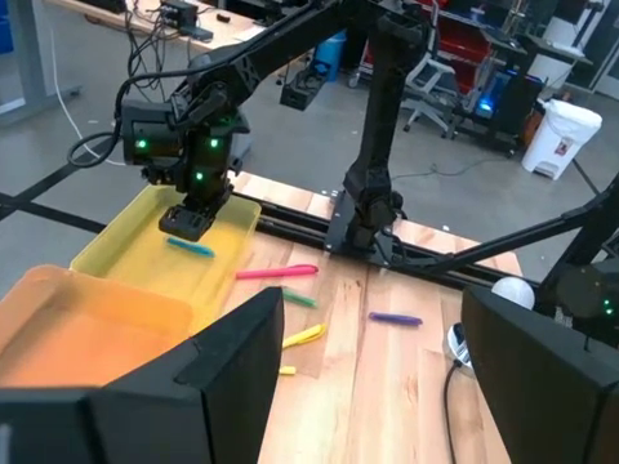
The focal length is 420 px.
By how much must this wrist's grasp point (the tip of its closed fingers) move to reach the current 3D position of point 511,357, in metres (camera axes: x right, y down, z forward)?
(0.022, 0.005, -0.029)

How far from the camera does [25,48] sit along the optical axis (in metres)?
2.491

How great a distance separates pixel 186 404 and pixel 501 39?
4314 mm

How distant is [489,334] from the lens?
0.288ft

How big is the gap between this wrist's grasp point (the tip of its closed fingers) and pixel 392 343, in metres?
0.554

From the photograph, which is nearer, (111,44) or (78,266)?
(78,266)

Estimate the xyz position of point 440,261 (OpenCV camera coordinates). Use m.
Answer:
(0.241, 0.053, 0.753)

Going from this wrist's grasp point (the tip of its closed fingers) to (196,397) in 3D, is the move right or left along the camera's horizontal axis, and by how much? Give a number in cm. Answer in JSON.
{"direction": "left", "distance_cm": 3.3}

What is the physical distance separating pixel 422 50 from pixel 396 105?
0.086 metres

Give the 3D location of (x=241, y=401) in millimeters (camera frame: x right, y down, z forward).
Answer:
(-12, 30, 73)

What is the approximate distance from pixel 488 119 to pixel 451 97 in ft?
1.356

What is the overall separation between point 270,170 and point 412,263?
6.577ft

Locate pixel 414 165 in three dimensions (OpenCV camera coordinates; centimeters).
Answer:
(83.0, -52.2, 324.2)

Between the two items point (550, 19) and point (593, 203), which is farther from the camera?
point (550, 19)

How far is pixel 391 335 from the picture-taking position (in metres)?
0.642

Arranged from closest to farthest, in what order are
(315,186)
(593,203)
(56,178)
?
(593,203) → (56,178) → (315,186)

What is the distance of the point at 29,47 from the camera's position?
97.95 inches

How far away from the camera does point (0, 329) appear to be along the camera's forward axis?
462 mm

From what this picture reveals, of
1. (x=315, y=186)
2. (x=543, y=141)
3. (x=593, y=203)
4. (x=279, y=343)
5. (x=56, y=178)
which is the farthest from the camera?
(x=543, y=141)

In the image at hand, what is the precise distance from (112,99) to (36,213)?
1.317 metres

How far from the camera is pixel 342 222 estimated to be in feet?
2.637

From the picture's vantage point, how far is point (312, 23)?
49.9 centimetres

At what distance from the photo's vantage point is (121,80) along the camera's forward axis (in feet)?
10.732

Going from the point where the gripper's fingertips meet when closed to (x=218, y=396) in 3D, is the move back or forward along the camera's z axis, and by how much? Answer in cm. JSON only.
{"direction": "back", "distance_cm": 4.6}

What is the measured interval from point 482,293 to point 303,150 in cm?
297.3

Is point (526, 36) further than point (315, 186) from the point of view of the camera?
Yes

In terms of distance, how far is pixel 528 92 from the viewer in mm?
3702
